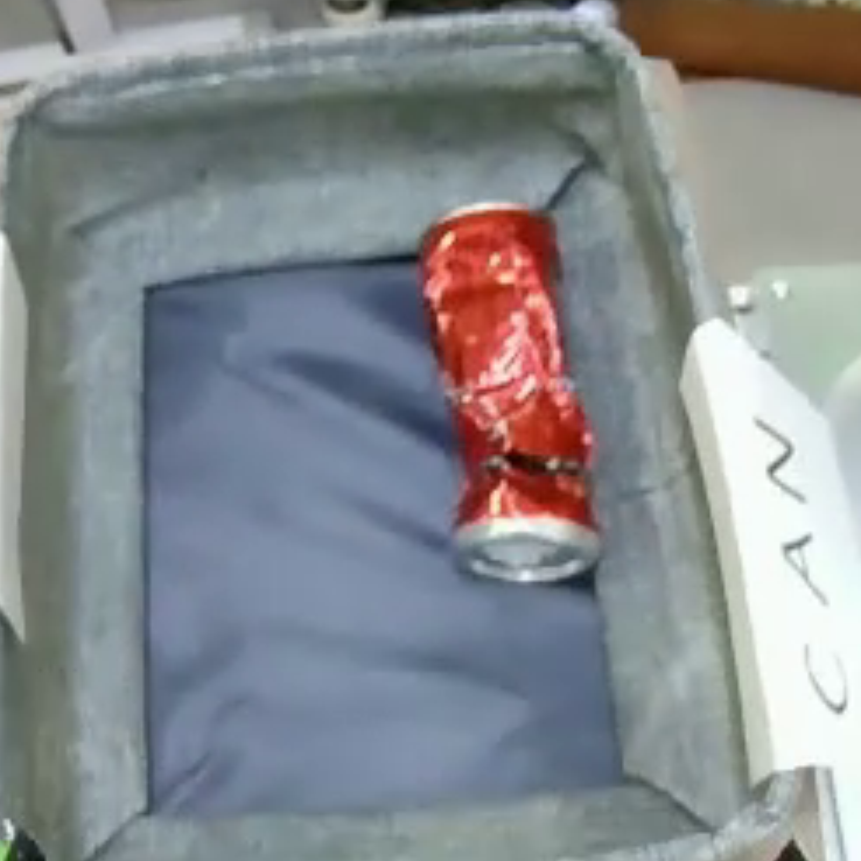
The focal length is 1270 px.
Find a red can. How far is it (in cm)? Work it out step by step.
Location: (509, 383)
Edge pixels: (486, 209), (537, 584)
Size in the image = sqrt((537 - 486)^2 + (584 - 209)^2) = 378 px
Actual size: about 13.2 cm
Distance from the camera = focal length * actual size / size in the image = 1270 * 13.2 / 378 = 44.3 cm
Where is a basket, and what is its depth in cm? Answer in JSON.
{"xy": [344, 834], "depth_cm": 39.9}
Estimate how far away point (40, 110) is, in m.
0.411
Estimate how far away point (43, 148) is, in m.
0.425
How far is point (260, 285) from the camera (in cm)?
48.1
